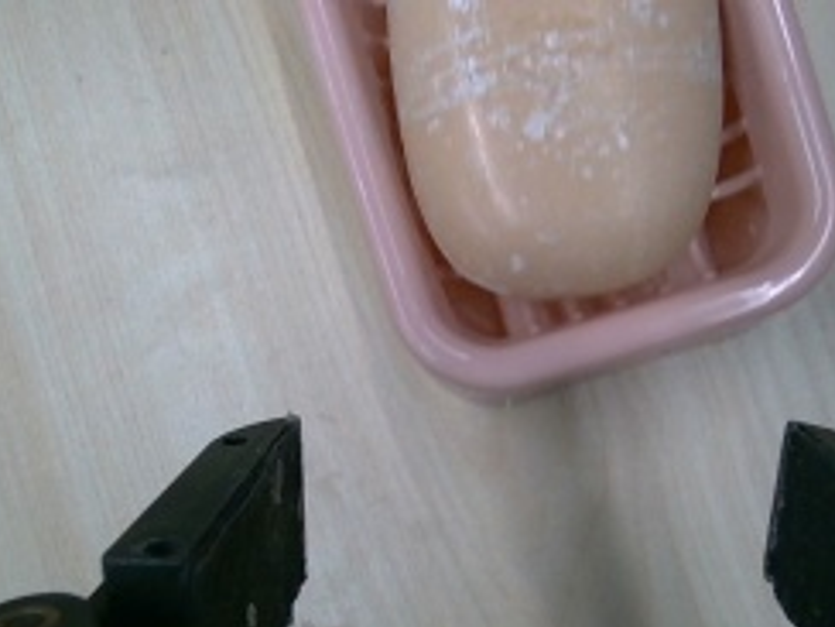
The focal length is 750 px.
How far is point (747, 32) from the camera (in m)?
0.135
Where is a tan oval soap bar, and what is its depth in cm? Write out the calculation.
Position in the image: (559, 94)
Opposite edges: (405, 149), (716, 149)
Size in pixels = 716 - 405 = 311 px
Real size ≈ 5.3 cm
Distance = focal length * real size / size in pixels = 750 * 5.3 / 311 = 12.8 cm
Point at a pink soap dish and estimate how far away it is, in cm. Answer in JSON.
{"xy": [508, 347], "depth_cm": 13.4}
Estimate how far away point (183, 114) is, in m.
0.170
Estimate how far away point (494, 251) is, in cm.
12.8
